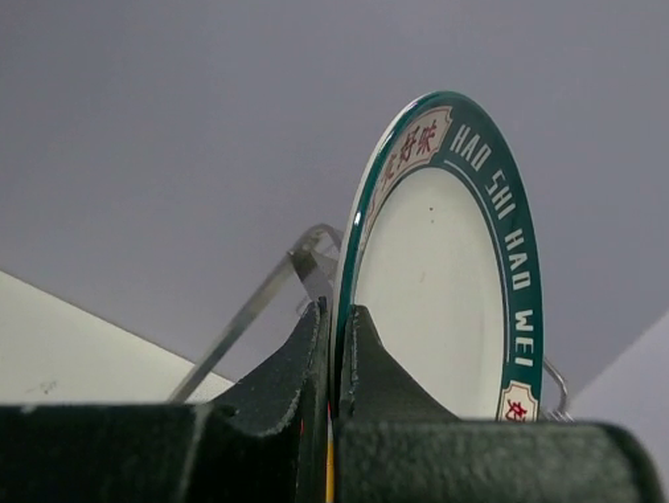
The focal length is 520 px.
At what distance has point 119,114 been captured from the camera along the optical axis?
72.0 cm

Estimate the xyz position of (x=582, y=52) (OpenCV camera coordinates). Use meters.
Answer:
(0.368, -0.296, 0.743)

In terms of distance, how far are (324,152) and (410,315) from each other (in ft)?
1.96

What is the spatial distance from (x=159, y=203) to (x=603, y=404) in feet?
3.00

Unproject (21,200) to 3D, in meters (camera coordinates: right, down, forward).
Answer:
(-0.444, -0.072, 0.754)

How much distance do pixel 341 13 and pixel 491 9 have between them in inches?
8.25

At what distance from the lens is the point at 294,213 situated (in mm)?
815

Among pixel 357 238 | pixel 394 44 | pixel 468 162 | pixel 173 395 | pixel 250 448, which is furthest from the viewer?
pixel 394 44

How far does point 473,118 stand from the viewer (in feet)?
0.71

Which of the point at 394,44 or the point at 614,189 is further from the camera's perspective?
the point at 614,189

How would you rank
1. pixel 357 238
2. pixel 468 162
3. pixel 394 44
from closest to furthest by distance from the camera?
pixel 357 238 → pixel 468 162 → pixel 394 44

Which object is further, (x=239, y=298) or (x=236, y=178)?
(x=239, y=298)

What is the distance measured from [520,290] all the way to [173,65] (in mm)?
593

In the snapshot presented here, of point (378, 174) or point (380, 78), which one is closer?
point (378, 174)

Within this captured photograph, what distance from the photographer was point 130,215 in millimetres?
785

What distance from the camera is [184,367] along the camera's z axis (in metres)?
0.89

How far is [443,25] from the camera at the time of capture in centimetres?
71.0

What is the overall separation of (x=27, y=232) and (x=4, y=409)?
856mm

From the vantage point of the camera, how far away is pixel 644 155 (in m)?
0.83

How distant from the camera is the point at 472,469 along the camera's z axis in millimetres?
31

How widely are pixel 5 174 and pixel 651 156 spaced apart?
0.99 meters

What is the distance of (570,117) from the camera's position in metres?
0.79

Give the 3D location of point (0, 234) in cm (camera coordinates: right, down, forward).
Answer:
(-48.5, -2.4, 77.3)
